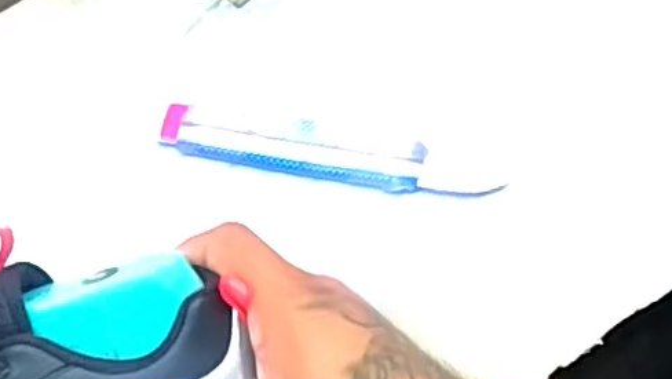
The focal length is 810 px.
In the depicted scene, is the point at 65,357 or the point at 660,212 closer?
the point at 65,357

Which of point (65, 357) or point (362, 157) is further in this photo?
point (362, 157)

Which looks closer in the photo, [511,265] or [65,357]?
[65,357]

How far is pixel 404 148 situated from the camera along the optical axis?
386 millimetres

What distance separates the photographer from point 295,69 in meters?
0.40

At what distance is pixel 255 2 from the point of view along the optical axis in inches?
16.30

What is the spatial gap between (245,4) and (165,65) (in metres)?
0.05

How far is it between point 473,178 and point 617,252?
79mm

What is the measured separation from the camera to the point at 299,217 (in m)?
0.39

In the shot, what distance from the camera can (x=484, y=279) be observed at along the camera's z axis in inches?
15.40

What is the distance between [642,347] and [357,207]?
232 mm

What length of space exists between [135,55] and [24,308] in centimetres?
16.7

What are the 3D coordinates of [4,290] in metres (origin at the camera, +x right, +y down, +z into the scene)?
(-0.114, 0.035, 0.279)

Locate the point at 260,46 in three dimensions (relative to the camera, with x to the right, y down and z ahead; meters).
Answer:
(-0.038, -0.073, 0.409)

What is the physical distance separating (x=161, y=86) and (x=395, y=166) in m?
0.12

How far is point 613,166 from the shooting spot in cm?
39.8

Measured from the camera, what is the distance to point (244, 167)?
0.39 meters

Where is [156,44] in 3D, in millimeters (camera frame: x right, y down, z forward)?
(-92, -74, 410)

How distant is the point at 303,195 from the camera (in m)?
0.39

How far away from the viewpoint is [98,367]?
0.28 m

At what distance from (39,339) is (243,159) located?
14.0 cm
